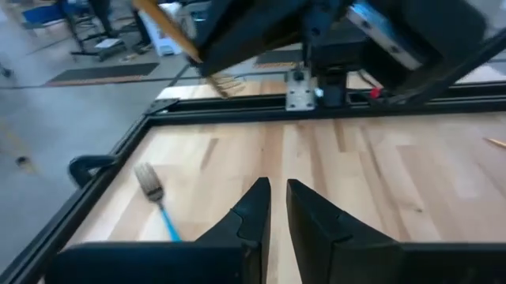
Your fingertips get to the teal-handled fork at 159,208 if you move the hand 14.4 cm left, 14.9 cm down and 20.5 cm forward.
